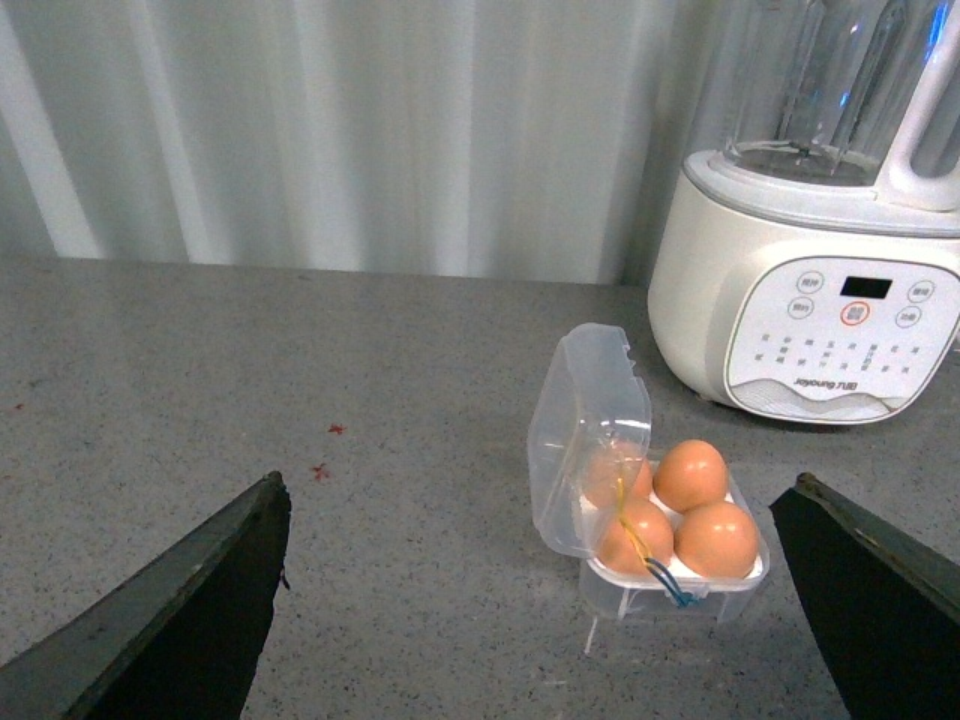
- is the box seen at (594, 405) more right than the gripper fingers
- yes
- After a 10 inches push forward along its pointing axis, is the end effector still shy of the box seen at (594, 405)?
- no
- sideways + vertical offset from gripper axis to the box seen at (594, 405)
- right 1.6 inches; down 3.0 inches
